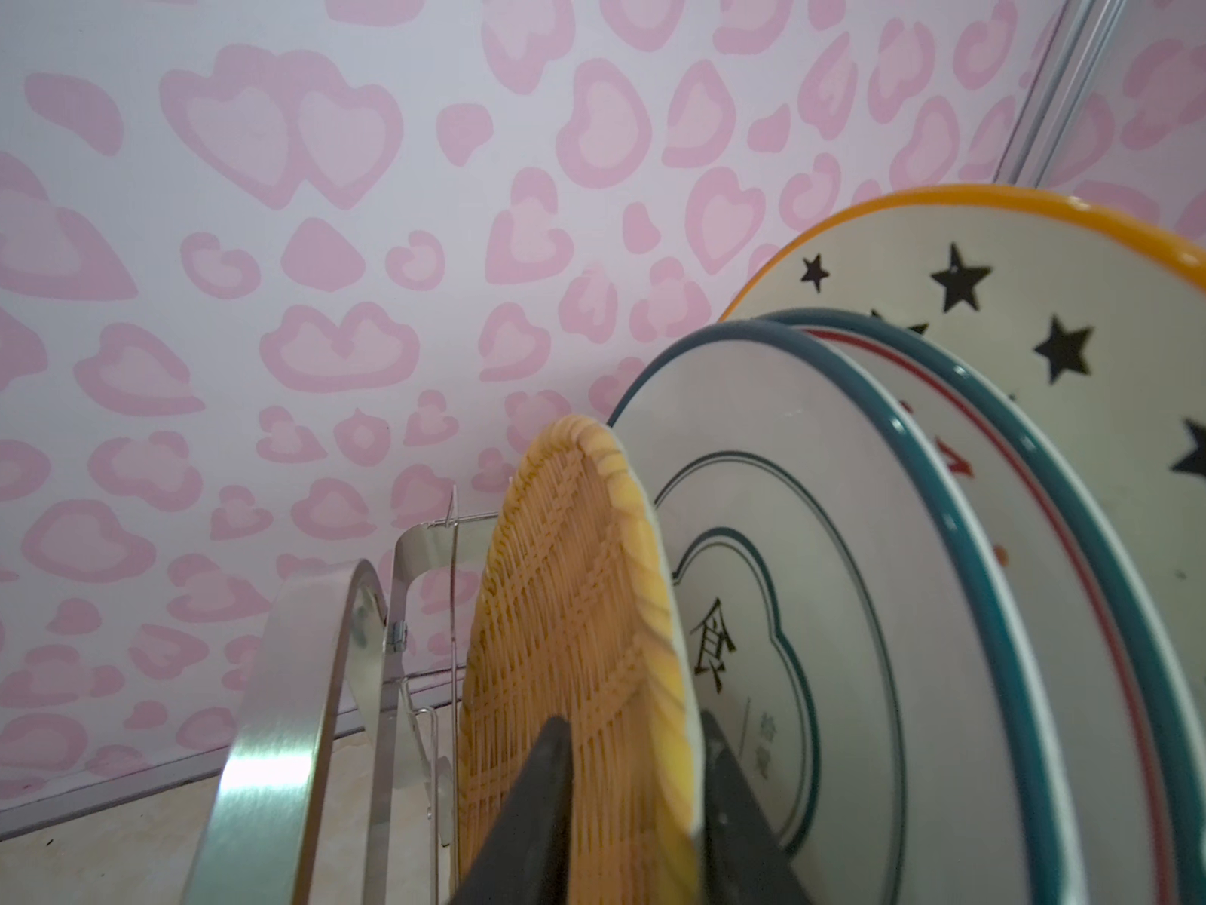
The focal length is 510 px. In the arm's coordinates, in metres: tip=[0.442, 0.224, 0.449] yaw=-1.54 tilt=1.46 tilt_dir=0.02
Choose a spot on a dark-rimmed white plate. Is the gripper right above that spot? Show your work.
Dark-rimmed white plate: pixel (804, 509)
Spot straight below the gripper: (625, 743)
Gap right in the image ≈ 0.039 m
Gap up in the image ≈ 0.036 m
Image right, in the arm's axes = (cos(yaw), sin(yaw)) = (cos(-1.54), sin(-1.54)) = (0.031, -1.000)
Image up, in the arm's axes = (-sin(yaw), cos(yaw)) = (1.000, 0.031)
Move = gap right × image right + gap up × image up = 0.039 × (0.031, -1.000) + 0.036 × (1.000, 0.031) = (0.037, -0.038) m
Target = tip + move = (0.442, 0.224) + (0.037, -0.038) = (0.479, 0.186) m
Length of the move = √(0.037² + (-0.038)²) = 0.053 m
Lined up (within 0.02 m)? 0.053 ≥ 0.02, so no
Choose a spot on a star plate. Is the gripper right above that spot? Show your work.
Star plate: pixel (1118, 352)
Spot straight below the gripper: (625, 743)
Gap right in the image ≈ 0.086 m
Gap up in the image ≈ 0.033 m
Image right, in the arm's axes = (cos(yaw), sin(yaw)) = (cos(-1.54), sin(-1.54)) = (0.031, -1.000)
Image up, in the arm's axes = (-sin(yaw), cos(yaw)) = (1.000, 0.031)
Move = gap right × image right + gap up × image up = 0.086 × (0.031, -1.000) + 0.033 × (1.000, 0.031) = (0.036, -0.085) m
Target = tip + move = (0.442, 0.224) + (0.036, -0.085) = (0.478, 0.139) m
Length of the move = √(0.036² + (-0.085)²) = 0.092 m
Lined up (within 0.02 m)? 0.092 ≥ 0.02, so no
